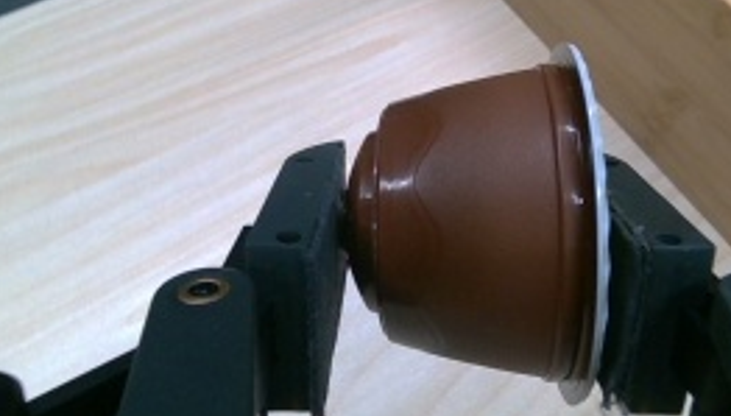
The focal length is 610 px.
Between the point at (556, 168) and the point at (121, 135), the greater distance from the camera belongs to the point at (121, 135).
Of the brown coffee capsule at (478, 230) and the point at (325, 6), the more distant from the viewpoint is the point at (325, 6).
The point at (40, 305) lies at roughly 214 mm from the camera.
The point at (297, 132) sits 240 mm from the camera.
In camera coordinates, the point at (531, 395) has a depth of 183 mm.
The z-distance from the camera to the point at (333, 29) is 265 mm.
